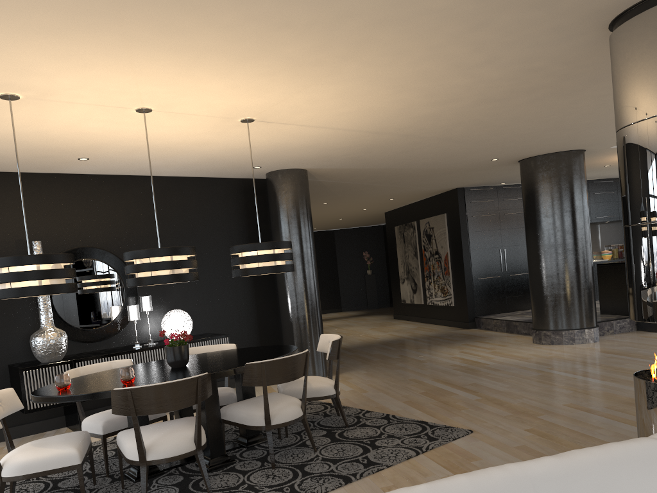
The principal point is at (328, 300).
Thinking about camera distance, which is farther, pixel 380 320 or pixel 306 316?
pixel 380 320

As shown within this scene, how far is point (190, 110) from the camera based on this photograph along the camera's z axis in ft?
14.4

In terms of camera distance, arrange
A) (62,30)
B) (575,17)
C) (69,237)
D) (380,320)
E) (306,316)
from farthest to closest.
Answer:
(380,320)
(306,316)
(69,237)
(575,17)
(62,30)

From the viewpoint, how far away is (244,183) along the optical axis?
756 cm

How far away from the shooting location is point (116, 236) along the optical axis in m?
6.50

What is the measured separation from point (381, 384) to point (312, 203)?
540cm

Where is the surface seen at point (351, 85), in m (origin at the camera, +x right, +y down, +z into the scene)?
(0.17, -1.59, 4.19)

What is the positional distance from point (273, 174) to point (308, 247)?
102 centimetres

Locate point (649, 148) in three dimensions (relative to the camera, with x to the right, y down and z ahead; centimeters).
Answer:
(185, -88, 326)

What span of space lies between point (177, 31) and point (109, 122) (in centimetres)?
177

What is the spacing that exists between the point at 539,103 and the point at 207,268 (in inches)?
167

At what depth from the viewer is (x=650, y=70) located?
320 cm

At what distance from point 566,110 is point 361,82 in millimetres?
2567

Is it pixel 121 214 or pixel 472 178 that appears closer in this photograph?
pixel 121 214

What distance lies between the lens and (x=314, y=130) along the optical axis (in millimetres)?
5405

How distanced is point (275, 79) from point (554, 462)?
10.5 ft

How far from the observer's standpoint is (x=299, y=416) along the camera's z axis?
4.28 meters

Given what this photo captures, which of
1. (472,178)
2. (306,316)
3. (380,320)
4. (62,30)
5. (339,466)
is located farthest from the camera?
(380,320)

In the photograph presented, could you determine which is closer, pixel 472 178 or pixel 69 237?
pixel 69 237

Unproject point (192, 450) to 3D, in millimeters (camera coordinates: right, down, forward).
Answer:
(-882, 971, 3681)

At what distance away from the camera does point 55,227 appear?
20.0 ft

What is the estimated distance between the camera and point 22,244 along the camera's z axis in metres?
5.90

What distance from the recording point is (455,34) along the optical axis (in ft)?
11.2
